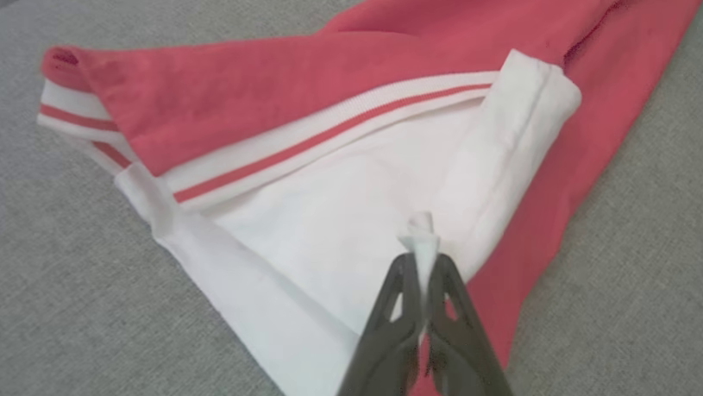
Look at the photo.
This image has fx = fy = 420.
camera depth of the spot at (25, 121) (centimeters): 21.2
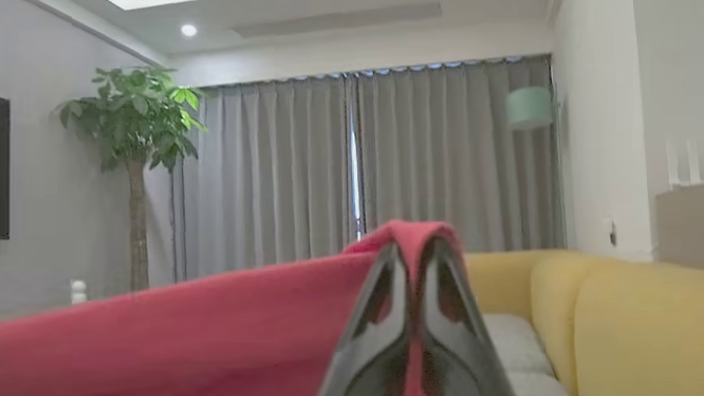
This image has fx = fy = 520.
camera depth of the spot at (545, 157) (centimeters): 357.4
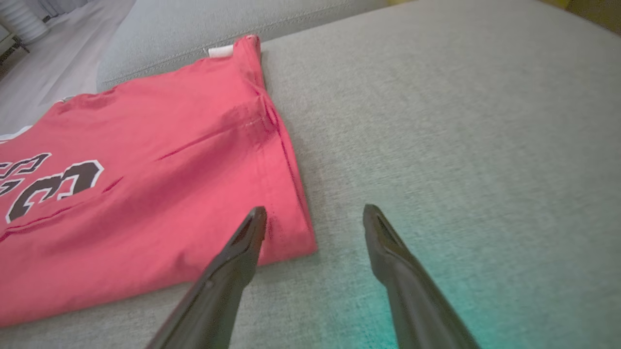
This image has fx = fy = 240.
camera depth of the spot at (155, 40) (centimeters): 38.8
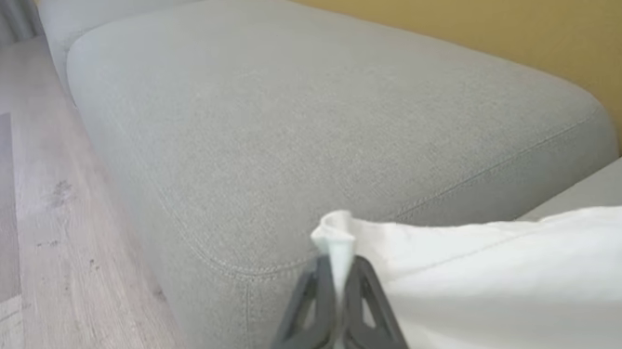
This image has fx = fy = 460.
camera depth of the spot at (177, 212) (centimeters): 47.8
